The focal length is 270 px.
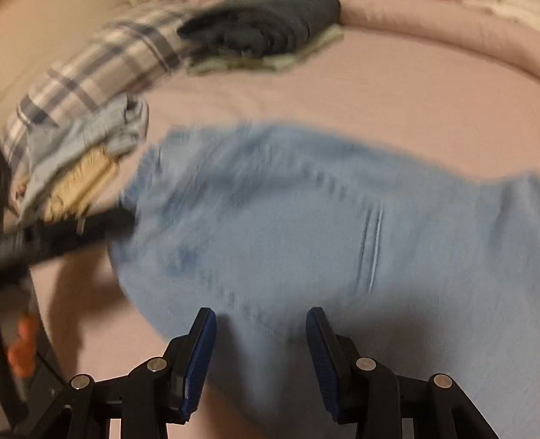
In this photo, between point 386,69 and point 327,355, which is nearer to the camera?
point 327,355

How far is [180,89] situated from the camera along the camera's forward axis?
45.4cm

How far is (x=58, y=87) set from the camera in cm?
42.3

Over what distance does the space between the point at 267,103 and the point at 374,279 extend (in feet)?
0.860

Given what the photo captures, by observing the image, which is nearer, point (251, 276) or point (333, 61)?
point (251, 276)

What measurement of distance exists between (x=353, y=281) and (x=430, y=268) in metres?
0.049

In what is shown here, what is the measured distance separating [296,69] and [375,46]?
15.0 centimetres

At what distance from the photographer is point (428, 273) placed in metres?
0.134

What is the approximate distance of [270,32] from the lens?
36.0cm

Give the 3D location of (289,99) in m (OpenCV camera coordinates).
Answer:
(0.025, -0.153, 0.314)

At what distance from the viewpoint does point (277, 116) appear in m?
0.299

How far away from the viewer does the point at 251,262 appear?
0.554ft

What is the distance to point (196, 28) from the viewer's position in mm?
418

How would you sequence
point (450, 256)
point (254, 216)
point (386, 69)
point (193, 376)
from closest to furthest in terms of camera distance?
point (193, 376)
point (450, 256)
point (254, 216)
point (386, 69)

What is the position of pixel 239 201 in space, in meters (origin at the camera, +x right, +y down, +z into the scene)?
(-0.023, -0.014, 0.197)

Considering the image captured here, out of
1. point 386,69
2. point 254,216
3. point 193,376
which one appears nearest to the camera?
point 193,376

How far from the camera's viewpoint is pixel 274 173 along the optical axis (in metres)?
0.200

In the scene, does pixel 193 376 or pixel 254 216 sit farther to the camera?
pixel 254 216

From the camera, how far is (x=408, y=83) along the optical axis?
0.276 metres

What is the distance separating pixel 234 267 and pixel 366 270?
0.083m

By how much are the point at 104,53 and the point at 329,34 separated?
1.678 ft

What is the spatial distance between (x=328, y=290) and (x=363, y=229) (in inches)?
1.78

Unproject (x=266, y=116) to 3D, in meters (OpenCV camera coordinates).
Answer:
(-0.004, -0.124, 0.303)
